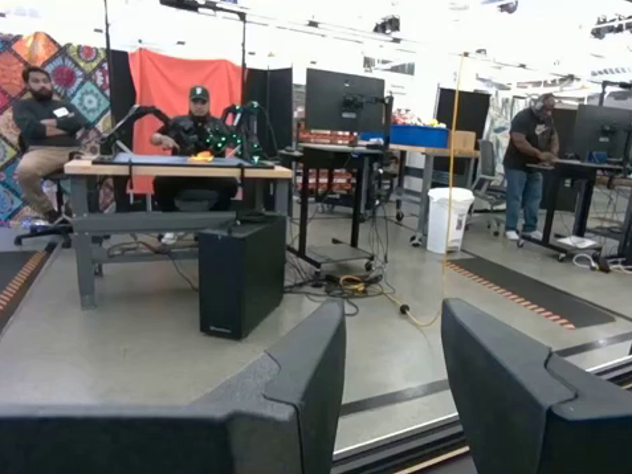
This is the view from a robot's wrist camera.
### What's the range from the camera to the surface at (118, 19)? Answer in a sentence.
The depth at the surface at (118, 19) is 3.46 m.

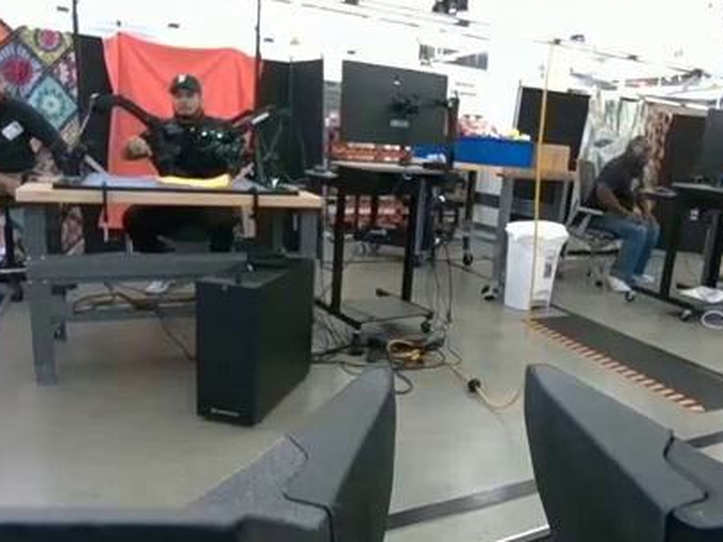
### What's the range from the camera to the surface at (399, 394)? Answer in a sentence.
The depth at the surface at (399, 394) is 2.37 m.

